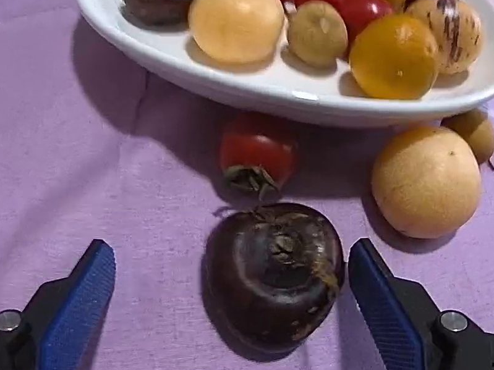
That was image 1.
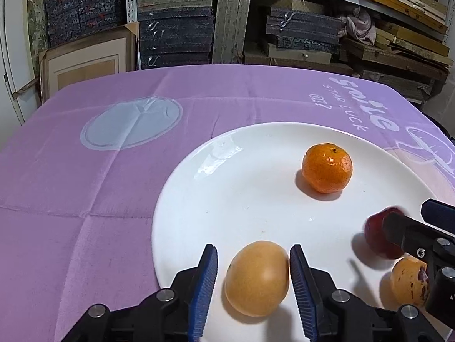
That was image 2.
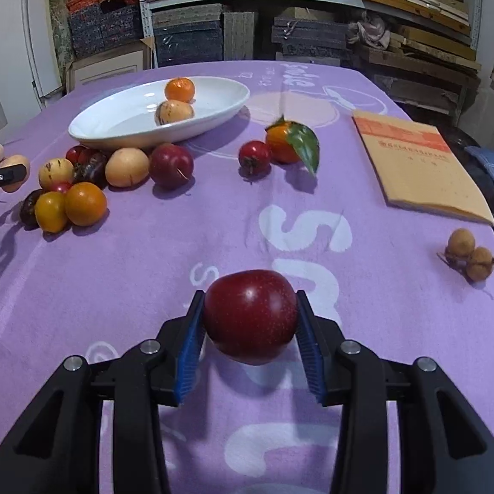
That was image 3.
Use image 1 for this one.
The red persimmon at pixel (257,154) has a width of 2.7 cm.
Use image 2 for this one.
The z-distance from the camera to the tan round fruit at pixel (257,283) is 11.6 cm.
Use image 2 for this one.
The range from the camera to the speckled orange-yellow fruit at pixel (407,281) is 12.6 cm.
